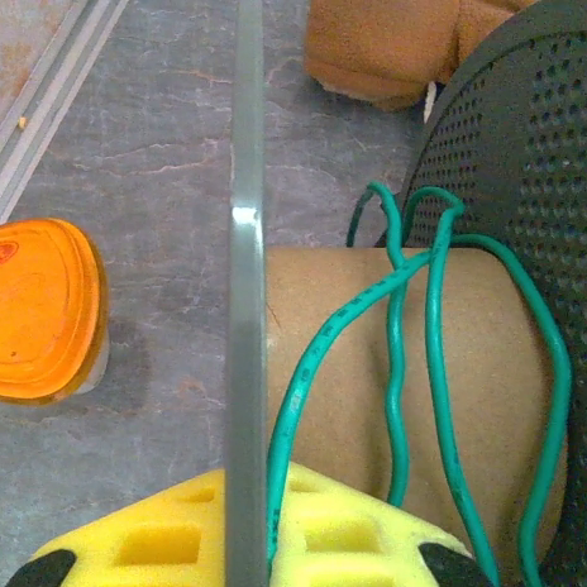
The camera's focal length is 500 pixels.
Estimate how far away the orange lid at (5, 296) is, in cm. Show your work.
Real size ≈ 9.2 cm
Endpoints: (4, 224), (8, 402)
Apparent size = √((8 - 4)² + (402 - 224)²) = 178 px
Depth = focal length · real size / apparent size = 500 · 9.2 / 178 = 25.8 cm
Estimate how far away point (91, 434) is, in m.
0.329
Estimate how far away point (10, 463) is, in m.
0.319
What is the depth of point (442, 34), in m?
0.342
